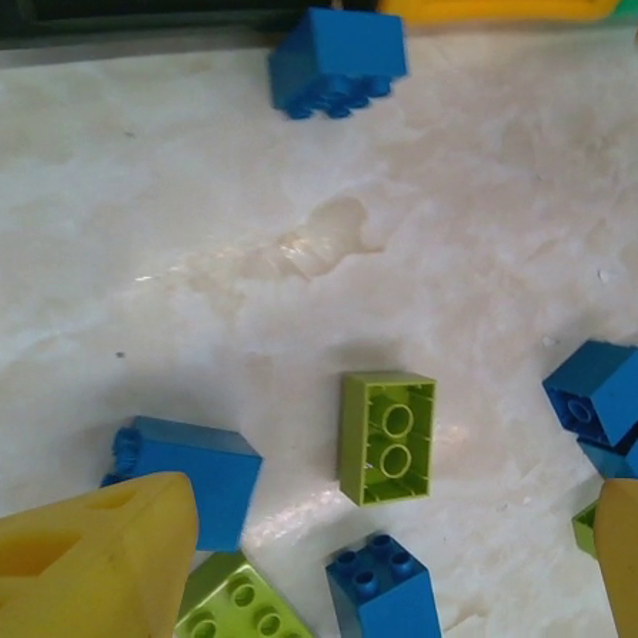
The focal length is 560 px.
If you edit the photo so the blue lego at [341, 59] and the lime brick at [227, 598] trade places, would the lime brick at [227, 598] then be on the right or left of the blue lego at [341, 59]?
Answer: right
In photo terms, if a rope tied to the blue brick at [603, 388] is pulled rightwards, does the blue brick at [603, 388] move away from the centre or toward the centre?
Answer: away from the centre
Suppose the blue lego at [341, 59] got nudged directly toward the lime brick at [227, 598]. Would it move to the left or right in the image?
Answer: left
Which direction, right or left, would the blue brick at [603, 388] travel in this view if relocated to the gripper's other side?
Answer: left
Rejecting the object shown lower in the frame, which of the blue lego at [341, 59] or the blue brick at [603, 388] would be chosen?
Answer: the blue lego
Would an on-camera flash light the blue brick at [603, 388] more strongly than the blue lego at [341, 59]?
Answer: no
